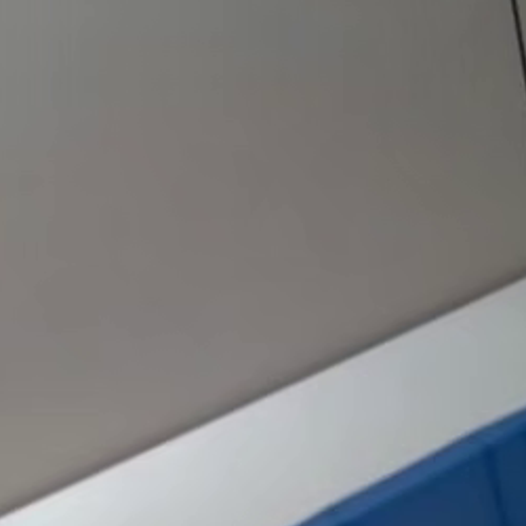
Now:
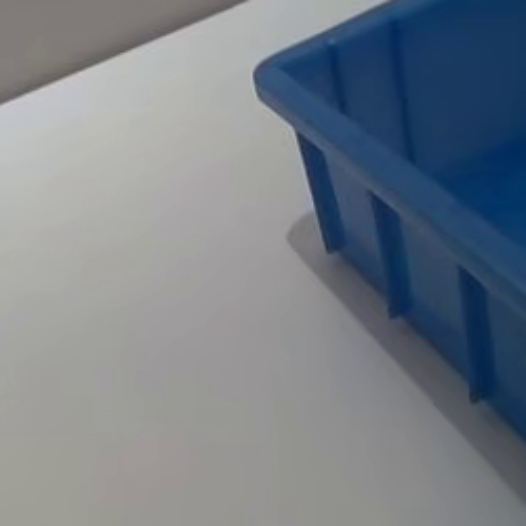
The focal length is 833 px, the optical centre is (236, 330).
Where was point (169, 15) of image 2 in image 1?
[181, 416]
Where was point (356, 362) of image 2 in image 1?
out of view
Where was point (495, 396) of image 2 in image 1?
out of view
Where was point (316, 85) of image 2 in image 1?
out of view
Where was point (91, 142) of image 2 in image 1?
out of view
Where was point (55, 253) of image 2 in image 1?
out of view
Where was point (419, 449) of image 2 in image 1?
out of view
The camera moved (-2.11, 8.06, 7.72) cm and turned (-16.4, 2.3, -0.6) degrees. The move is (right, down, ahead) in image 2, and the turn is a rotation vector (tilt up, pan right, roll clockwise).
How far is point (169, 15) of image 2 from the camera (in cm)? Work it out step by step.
Match in image 1: (181, 416)
Lens distortion: small
Corrected for the turn = (181, 416) rotated by (16.4, -2.3, 0.6) degrees = (147, 175)
Disparity in y = 175 − 15 = 160 px
Pixels from centre = 175 − 330 = -155 px
Depth = (focal length × move down − pixels from centre × move ahead) ÷ disparity = (833 × 8.06 − (-155) × 7.72) ÷ 160 = (6713.98 − (-1196.6)) ÷ 160 = 7910.58 ÷ 160 = 49.4 cm
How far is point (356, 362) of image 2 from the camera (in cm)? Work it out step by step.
Match in image 1: out of view, so can't triangulate
Depth by eye ≈ 24.9 cm
